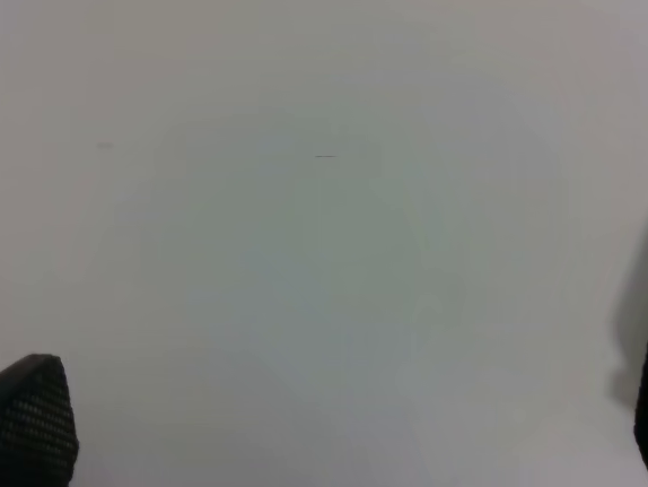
What distance separates pixel (145, 484) from the camera? Use a full sentence. By my estimate, pixel (145, 484) is 340 millimeters from the camera.
What distance separates pixel (187, 346) from the camera? Use a full sentence. By my estimate, pixel (187, 346) is 379 millimeters from the camera.
What distance separates pixel (526, 33) from the camera? Use a full sentence. By my estimate, pixel (526, 33) is 529 millimeters from the camera.
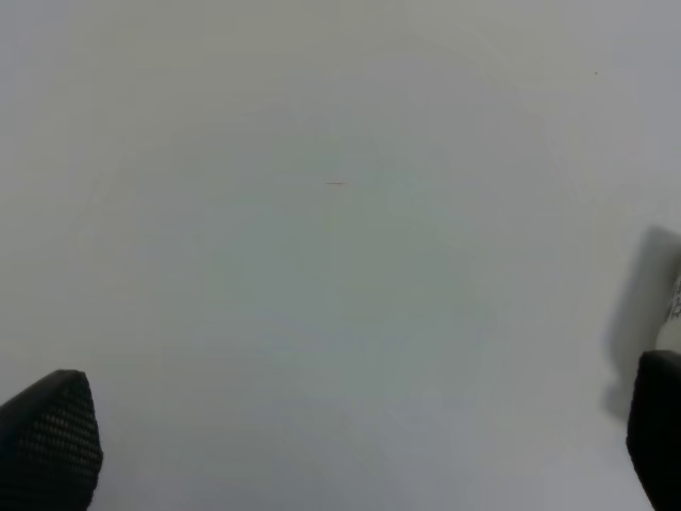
What distance separates pixel (354, 223) from the camera? Use a full sentence. By my estimate, pixel (354, 223) is 438 millimeters from the camera.
What distance separates pixel (152, 327) from the camera? Use a full sentence. By my estimate, pixel (152, 327) is 387 millimeters from the camera.
What distance separates pixel (583, 265) from the camera? Use a full sentence. By my estimate, pixel (583, 265) is 433 millimeters from the camera.
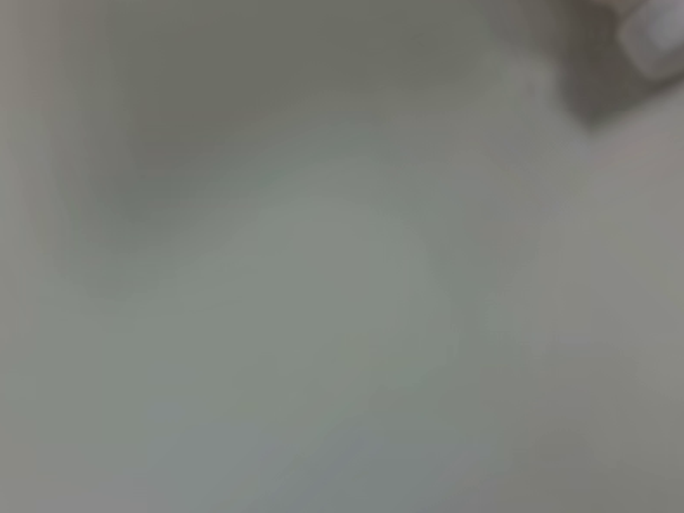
What distance separates pixel (206, 16) from the camera? Use a full sentence. By my estimate, pixel (206, 16) is 380 millimeters from the camera.
What distance separates pixel (333, 103) from the camera? Use a full sentence. By my estimate, pixel (333, 103) is 367 millimeters from the camera.
What distance separates pixel (509, 63) from the camera? Use a full sentence. By my estimate, pixel (509, 63) is 355 millimeters from the camera.
